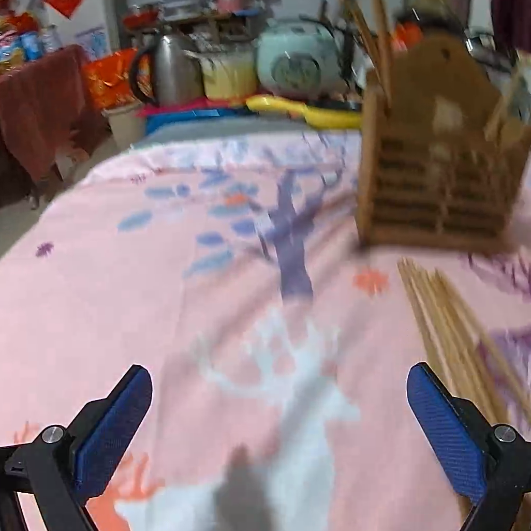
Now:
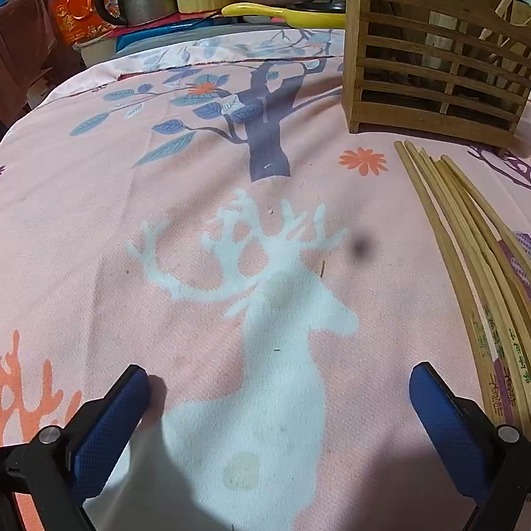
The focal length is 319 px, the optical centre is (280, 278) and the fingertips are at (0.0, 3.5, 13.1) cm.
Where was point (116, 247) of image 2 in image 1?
[176, 350]
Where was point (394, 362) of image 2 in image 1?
[386, 440]
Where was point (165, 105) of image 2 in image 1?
[205, 214]
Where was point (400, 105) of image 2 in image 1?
[403, 228]
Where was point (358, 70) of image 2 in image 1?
[370, 203]
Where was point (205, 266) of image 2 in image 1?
[248, 368]
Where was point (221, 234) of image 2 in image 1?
[259, 344]
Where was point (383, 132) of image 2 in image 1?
[389, 251]
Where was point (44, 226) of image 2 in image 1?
[106, 318]
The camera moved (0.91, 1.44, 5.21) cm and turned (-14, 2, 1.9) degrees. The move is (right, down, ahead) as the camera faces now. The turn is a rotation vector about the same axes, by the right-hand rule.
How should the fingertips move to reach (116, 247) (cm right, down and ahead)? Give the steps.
Same point in image 1: (176, 350)
Lens distortion: too large to triangulate
Depth ≈ 14.6 cm
Right of the camera ≈ -8.3 cm
Down from the camera ≈ -1.6 cm
From the fingertips = (right, down, depth) − fingertips = (-8.3, -1.6, 14.6) − (0.0, 3.5, 13.1) = (-8.3, -5.1, 1.5) cm
Between the fingers? no
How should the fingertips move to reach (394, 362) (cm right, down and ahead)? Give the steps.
Same point in image 1: (386, 440)
Lens distortion: too large to triangulate
Depth ≈ 11.5 cm
Right of the camera ≈ 4.4 cm
Down from the camera ≈ 3.2 cm
From the fingertips = (right, down, depth) − fingertips = (4.4, 3.2, 11.5) − (0.0, 3.5, 13.1) = (4.4, -0.3, -1.6) cm
Between the fingers? maybe
